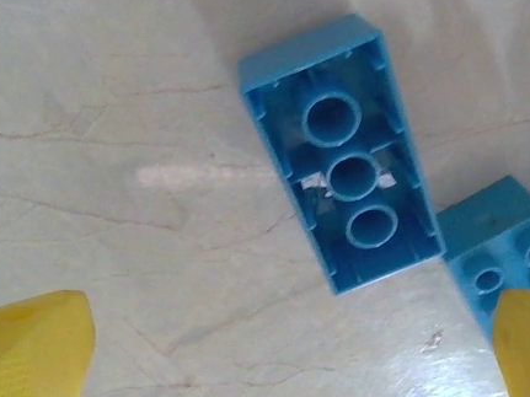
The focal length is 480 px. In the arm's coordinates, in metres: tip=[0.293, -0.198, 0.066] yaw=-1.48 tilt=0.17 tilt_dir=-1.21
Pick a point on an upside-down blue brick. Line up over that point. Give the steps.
Upside-down blue brick: at (342, 169)
Spot straight below the gripper: (264, 189)
Offset right in the image ≈ 0.018 m
Offset up in the image ≈ 0.013 m
Image right, in the arm's axes = (cos(yaw), sin(yaw)) = (cos(-1.48), sin(-1.48)) = (0.091, -0.996)
Image up, in the arm's axes = (-sin(yaw), cos(yaw)) = (0.996, 0.091)
Move = offset right × image right + offset up × image up = 0.018 × (0.091, -0.996) + 0.013 × (0.996, 0.091) = (0.015, -0.017) m
Target = tip + move = (0.293, -0.198) + (0.015, -0.017) = (0.308, -0.215) m
Distance to move = √(0.015² + (-0.017)²) = 0.023 m
Lined up already (within 0.02 m)? 0.023 ≥ 0.02, so no
